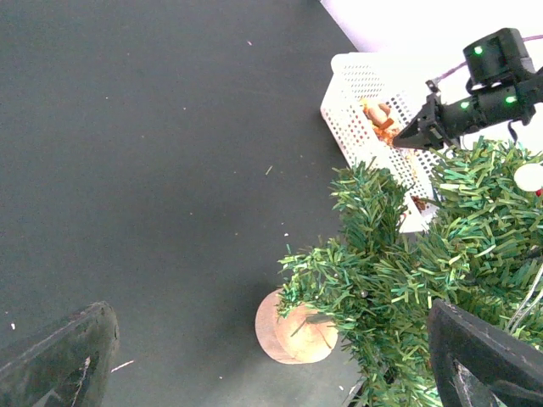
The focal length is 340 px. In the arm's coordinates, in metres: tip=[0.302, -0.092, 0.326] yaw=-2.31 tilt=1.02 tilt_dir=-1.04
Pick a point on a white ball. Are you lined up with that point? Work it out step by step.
White ball: at (529, 175)
Where the gripper would land if lowered straight down: (140, 368)
Offset right in the picture ≈ 0.149 m
Offset up in the picture ≈ 0.087 m
Picture right, in the arm's axes = (cos(yaw), sin(yaw)) = (cos(-2.31), sin(-2.31)) = (-0.674, -0.739)
Picture up, in the arm's axes = (-sin(yaw), cos(yaw)) = (0.739, -0.674)
Move = offset right · picture right + offset up · picture up = 0.149 · (-0.674, -0.739) + 0.087 · (0.739, -0.674) = (-0.036, -0.169) m
New position = tip + move = (0.302, -0.092) + (-0.036, -0.169) = (0.266, -0.261) m
Length of the move = √((-0.036)² + (-0.169)²) = 0.173 m
Lined up (within 0.02 m)? 0.173 ≥ 0.02, so no
